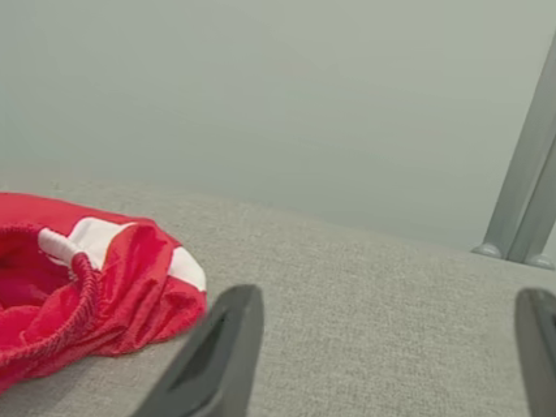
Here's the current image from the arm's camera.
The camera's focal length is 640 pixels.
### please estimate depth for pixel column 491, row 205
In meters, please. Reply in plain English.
About 0.726 m from the camera.

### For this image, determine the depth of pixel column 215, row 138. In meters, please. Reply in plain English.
0.752 m from the camera.

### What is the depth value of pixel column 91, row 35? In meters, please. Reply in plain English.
Somewhere near 0.732 m.

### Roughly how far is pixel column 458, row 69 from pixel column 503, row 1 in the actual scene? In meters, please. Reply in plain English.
That's roughly 0.078 m.

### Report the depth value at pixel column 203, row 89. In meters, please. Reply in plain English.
Its depth is about 0.731 m.

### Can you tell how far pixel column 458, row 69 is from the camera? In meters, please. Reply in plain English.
I'd say 0.673 m.

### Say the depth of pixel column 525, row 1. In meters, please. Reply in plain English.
Maybe 0.636 m.

